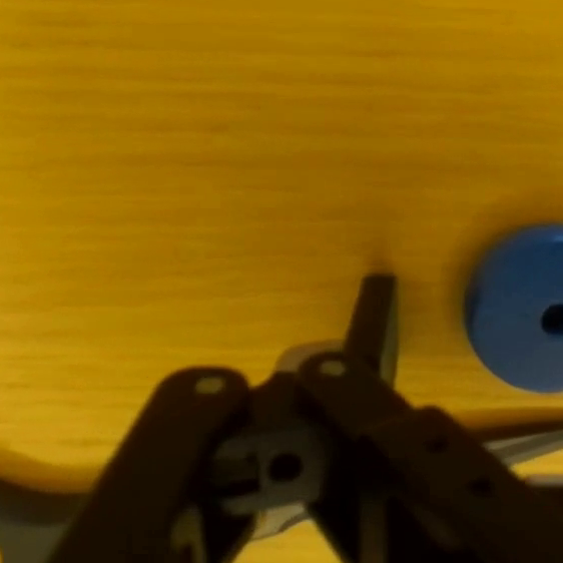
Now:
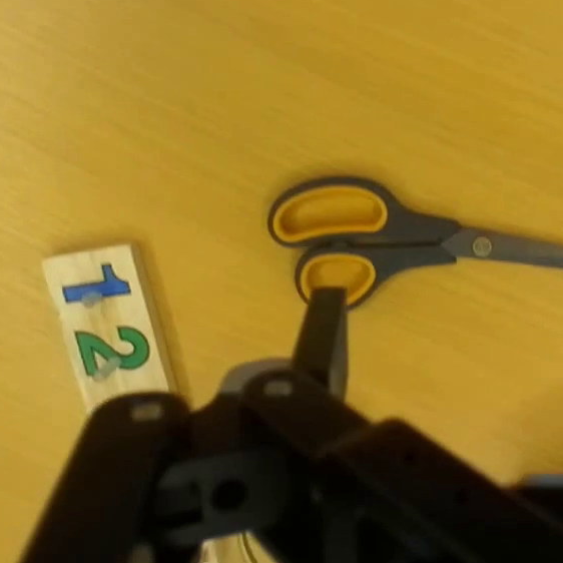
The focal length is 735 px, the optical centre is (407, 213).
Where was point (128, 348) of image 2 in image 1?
out of view
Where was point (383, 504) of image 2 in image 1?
on the gripper
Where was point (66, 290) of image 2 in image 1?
out of view
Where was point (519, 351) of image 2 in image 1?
out of view
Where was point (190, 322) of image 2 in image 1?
out of view
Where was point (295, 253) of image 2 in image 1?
out of view
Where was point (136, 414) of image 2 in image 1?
on the gripper
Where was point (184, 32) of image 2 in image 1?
out of view
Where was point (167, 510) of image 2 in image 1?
on the gripper
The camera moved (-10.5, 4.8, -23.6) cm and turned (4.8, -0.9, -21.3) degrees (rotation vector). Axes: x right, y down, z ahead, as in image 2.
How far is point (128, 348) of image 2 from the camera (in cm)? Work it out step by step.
In image 1: out of view, so can't triangulate
Depth by eye ≈ 42.3 cm
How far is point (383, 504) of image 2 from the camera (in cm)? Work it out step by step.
In image 1: it moves with the camera, so can't triangulate
Depth by eye ≈ 8.4 cm
